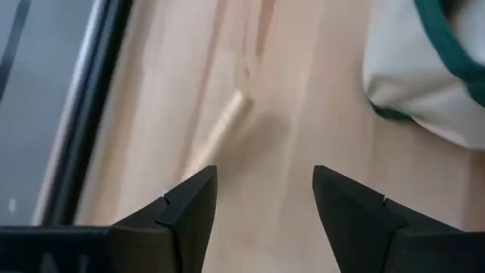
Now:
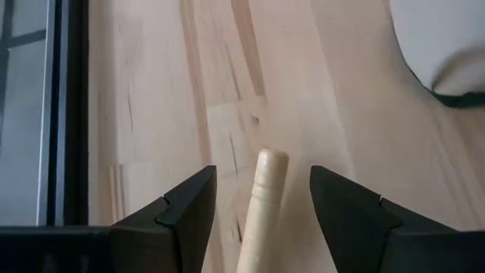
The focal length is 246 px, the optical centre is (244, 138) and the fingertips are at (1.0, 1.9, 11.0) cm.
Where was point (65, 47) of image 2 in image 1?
out of view
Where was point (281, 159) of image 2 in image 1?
[248, 103]
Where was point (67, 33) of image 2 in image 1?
out of view
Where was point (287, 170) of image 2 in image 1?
[249, 112]
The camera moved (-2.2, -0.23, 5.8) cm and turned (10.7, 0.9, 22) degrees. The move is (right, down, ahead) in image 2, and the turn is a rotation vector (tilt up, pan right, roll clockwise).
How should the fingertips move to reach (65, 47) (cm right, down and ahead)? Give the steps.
In image 1: out of view, so can't triangulate
Depth by eye ≈ 18.7 cm
Right of the camera ≈ -13.8 cm
Down from the camera ≈ -7.0 cm
Offset = (right, down, depth) - fingertips = (-13.8, -7.0, 18.7) - (1.0, 1.9, 11.0) = (-14.8, -8.9, 7.7) cm
Between the fingers? no
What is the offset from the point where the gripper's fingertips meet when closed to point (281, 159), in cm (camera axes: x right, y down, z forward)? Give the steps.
In image 1: (248, 103)
Lens distortion: small
With the camera's turn undone = (248, 103) rotated by (-10.7, -0.9, -22) degrees = (240, 150)
Parallax in x = 240 - 281 = -41 px
Pixels from centre = 240 - 244 = -4 px
Depth = (focal length · move right - pixels from centre · move ahead) / parallax = (246 · (-2.2) - (-4) · 5.8) / (-41) = (-541.2 - (-23.2)) / (-41) = -518 / (-41) = 12.6 cm
Right of the camera = (x - centre x) · depth / focal length = (281 - 244) · 12.6 / 246 = 1.9 cm
Down from the camera = (y - centre y) · depth / focal length = (159 - 138) · 12.6 / 246 = 1.1 cm
Offset = (right, down, depth) - fingertips = (1.9, 1.1, 12.6) - (1.0, 1.9, 11.0) = (0.9, -0.8, 1.6) cm
Between the fingers? no
